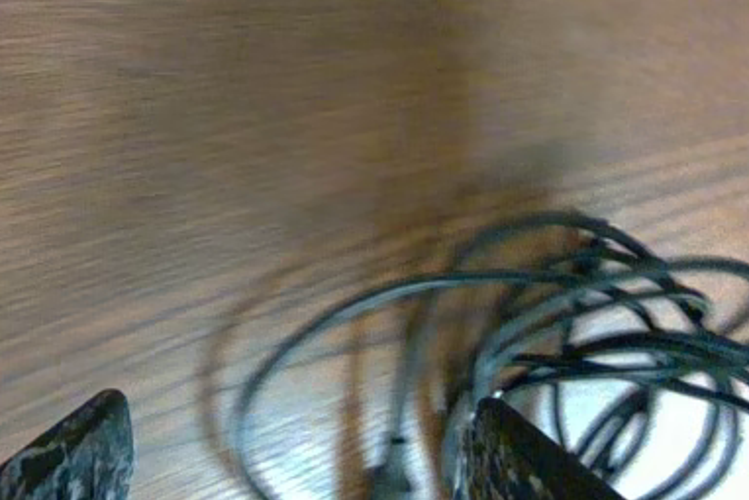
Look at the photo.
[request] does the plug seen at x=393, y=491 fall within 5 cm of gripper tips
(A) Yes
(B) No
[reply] (B)
